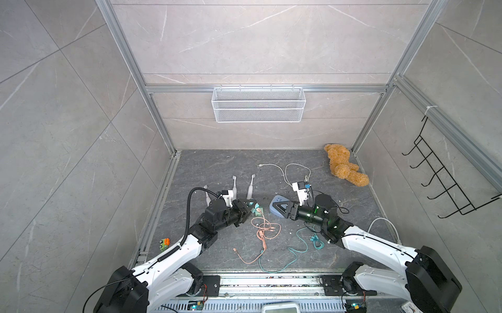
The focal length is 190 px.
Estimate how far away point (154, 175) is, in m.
1.056
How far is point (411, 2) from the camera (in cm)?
70.5
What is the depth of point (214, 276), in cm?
76.6
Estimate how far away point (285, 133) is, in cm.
118.6
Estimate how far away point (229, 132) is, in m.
1.171
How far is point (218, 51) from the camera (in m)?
0.818
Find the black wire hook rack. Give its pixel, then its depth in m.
(463, 205), 0.594 m
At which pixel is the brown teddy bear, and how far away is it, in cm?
(339, 156), 108.5 cm
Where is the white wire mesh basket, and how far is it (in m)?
(227, 99), 0.939 m
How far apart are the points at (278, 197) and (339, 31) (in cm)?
77.0
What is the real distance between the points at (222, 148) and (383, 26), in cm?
98.3
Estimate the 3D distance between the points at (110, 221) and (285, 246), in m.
0.724
